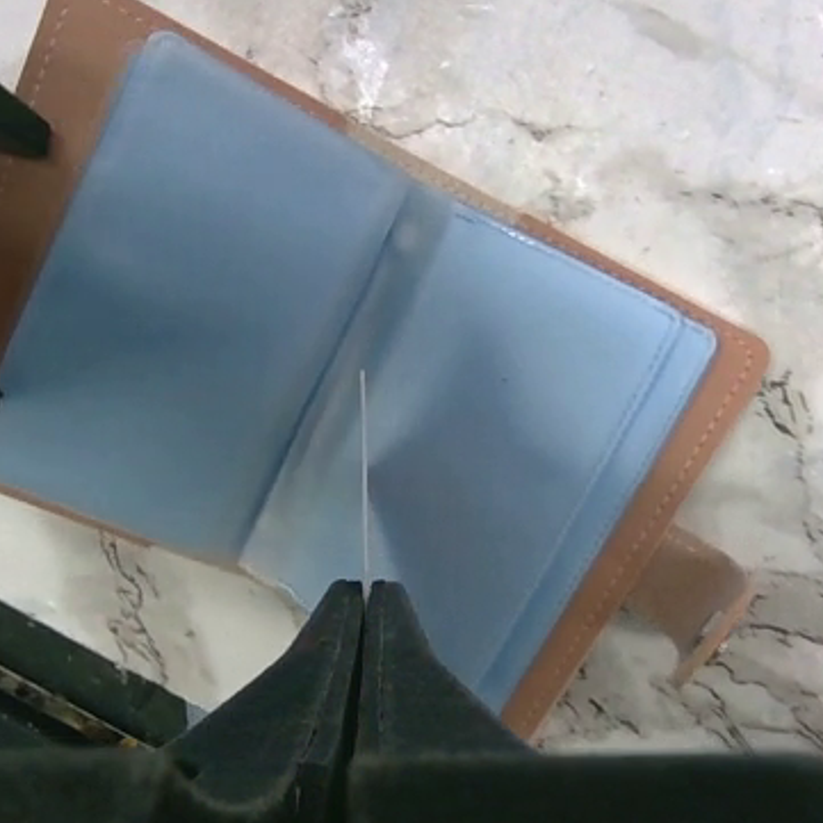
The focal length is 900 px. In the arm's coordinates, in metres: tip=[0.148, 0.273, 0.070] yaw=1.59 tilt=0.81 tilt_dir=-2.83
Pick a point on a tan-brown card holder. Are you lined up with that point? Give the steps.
Tan-brown card holder: pixel (657, 573)
Going straight down, the gripper lands at: (437, 559)
Offset right in the picture ≈ 0.045 m
Offset up in the picture ≈ -0.004 m
Picture right, in the arm's axes = (cos(yaw), sin(yaw)) = (cos(1.59), sin(1.59)) = (-0.019, 1.000)
Picture up, in the arm's axes = (-sin(yaw), cos(yaw)) = (-1.000, -0.019)
Move = offset right * picture right + offset up * picture up = 0.045 * (-0.019, 1.000) + (-0.004) * (-1.000, -0.019) = (0.003, 0.045) m
Target = tip + move = (0.148, 0.273) + (0.003, 0.045) = (0.151, 0.318) m
Distance to move = sqrt(0.003^2 + 0.045^2) = 0.045 m
Lined up (within 0.02 m)? 0.045 >= 0.02, so no
